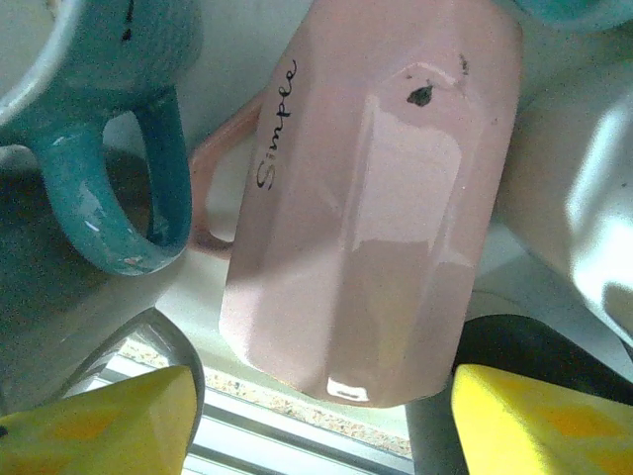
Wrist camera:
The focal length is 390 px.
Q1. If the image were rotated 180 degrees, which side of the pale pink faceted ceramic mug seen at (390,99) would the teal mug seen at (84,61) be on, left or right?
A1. right

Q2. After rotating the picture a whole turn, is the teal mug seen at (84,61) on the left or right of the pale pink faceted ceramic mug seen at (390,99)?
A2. left

